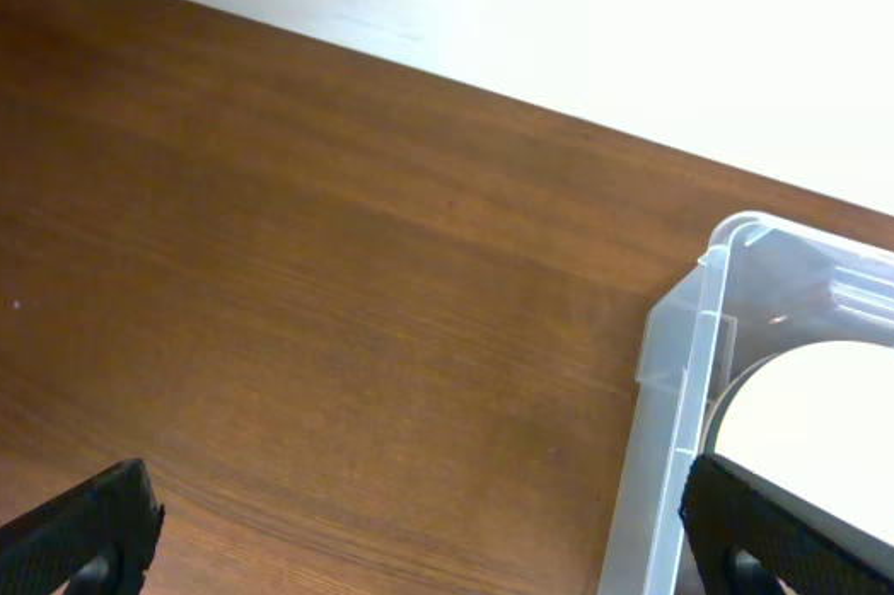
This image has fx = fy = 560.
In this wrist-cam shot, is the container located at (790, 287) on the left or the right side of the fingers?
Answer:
Right, as far as I can tell.
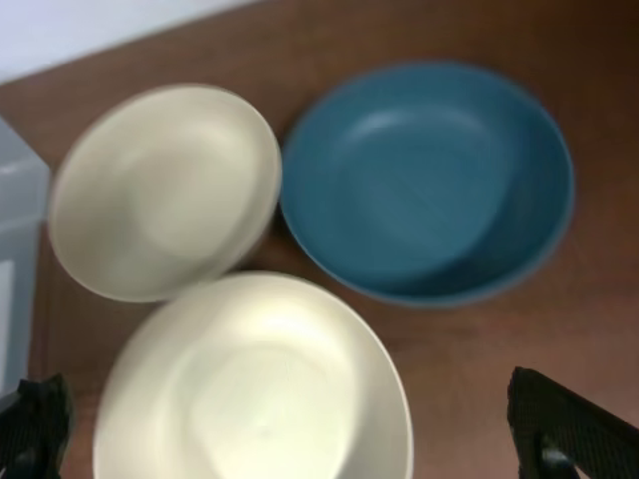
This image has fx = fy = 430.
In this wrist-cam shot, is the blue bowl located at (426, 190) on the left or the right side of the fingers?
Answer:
Right, as far as I can tell.
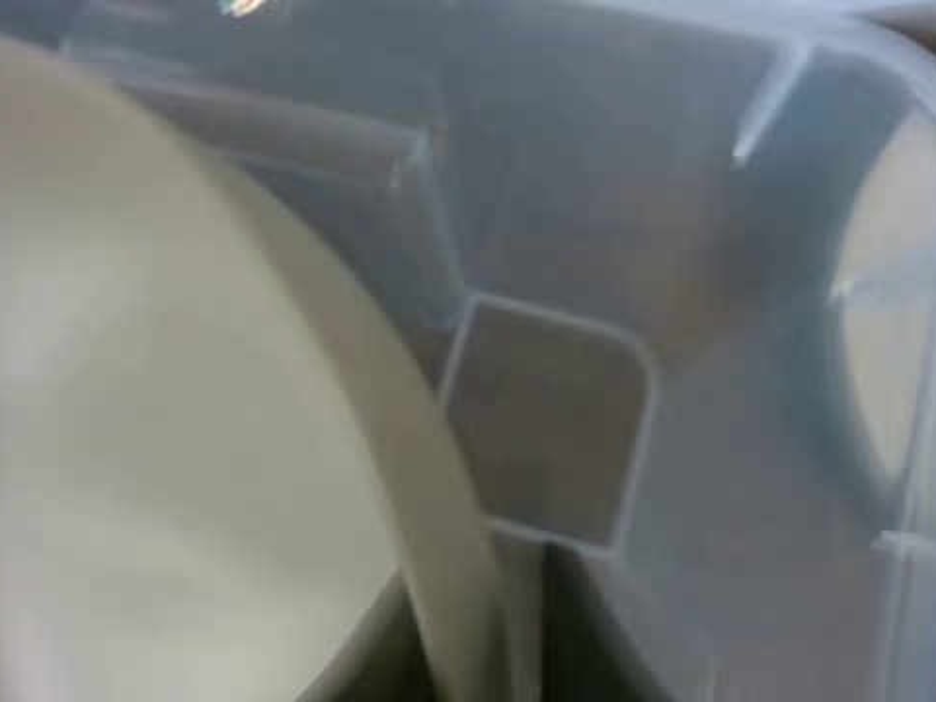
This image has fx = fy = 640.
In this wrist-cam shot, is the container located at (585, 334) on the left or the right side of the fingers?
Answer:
Right, as far as I can tell.
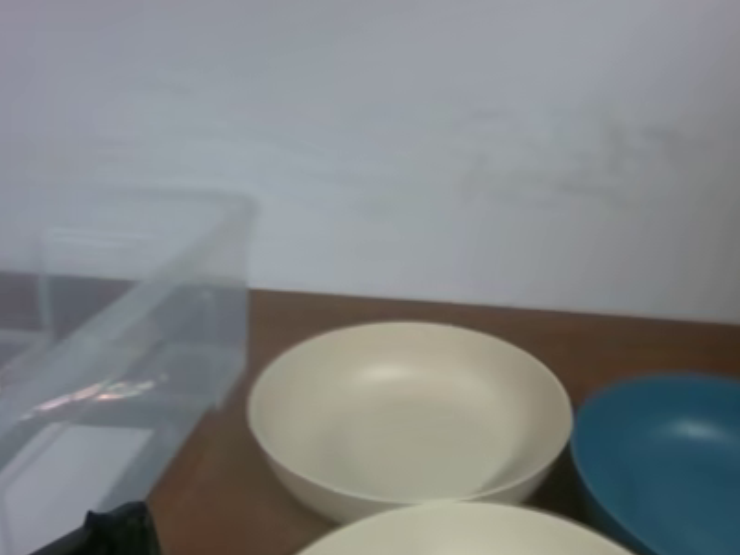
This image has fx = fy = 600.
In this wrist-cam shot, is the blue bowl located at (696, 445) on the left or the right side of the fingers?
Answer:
Right, as far as I can tell.
